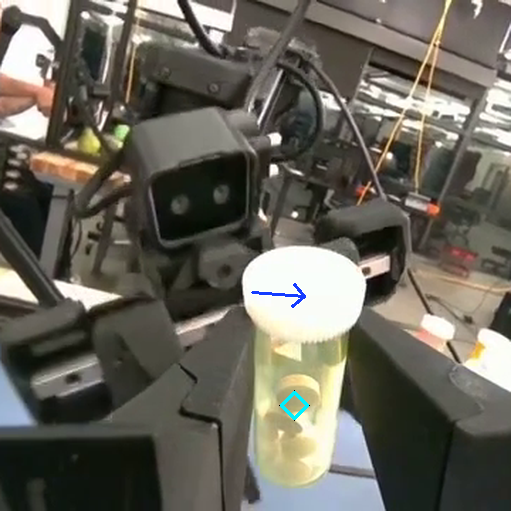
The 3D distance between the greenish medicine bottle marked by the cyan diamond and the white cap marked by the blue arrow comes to 2.8cm.
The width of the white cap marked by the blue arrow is 2.6cm.
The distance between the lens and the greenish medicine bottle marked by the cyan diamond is 10.6cm.
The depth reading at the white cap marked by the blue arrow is 9.6cm.
